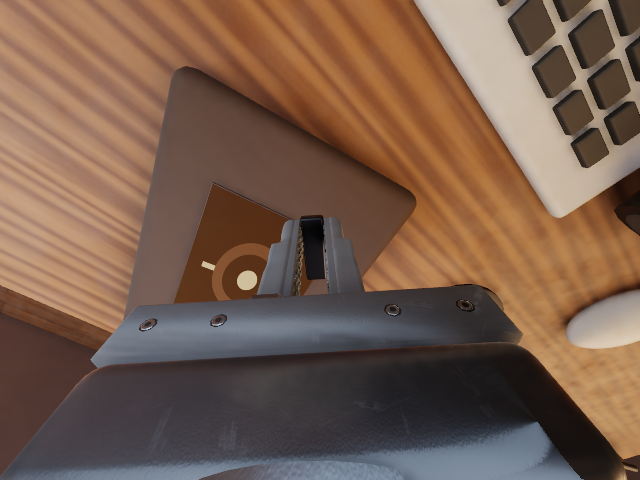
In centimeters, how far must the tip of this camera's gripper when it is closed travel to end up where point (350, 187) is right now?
9.8

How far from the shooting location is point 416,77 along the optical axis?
0.747ft

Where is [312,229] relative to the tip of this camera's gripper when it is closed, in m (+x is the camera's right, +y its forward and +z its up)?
(0.000, -0.007, 0.001)

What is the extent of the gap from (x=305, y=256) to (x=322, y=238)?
1.8cm

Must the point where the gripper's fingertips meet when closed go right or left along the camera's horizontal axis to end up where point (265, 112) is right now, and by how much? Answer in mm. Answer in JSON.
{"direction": "left", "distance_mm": 44}

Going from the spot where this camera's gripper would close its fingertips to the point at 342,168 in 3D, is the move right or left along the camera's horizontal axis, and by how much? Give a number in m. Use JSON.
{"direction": "right", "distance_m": 0.026}

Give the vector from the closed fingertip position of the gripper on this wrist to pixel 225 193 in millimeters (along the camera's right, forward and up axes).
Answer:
(-89, 77, 40)

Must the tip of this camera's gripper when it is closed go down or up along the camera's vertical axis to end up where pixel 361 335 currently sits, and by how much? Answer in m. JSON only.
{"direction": "down", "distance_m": 0.030}

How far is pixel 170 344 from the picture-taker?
6.5 cm

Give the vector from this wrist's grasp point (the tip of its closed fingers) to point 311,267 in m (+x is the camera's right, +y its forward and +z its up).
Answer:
(-0.001, 0.007, -0.025)

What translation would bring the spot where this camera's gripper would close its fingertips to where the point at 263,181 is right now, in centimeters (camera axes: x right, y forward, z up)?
(-5.1, 7.5, 5.2)

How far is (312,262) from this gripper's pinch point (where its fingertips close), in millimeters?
22

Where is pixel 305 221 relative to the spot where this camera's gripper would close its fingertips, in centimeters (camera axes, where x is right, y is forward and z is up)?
(-0.5, -1.0, 0.6)

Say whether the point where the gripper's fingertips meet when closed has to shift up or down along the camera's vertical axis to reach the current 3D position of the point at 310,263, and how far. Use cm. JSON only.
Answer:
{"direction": "down", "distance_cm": 2.2}

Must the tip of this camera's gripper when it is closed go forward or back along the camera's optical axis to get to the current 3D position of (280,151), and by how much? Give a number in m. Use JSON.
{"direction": "forward", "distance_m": 0.061}

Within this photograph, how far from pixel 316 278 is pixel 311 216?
0.158ft

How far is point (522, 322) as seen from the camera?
39.3cm

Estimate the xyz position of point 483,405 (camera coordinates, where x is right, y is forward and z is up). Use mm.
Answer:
(31, 47, -32)

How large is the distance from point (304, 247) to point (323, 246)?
13 mm

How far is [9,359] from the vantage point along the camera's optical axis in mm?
1284
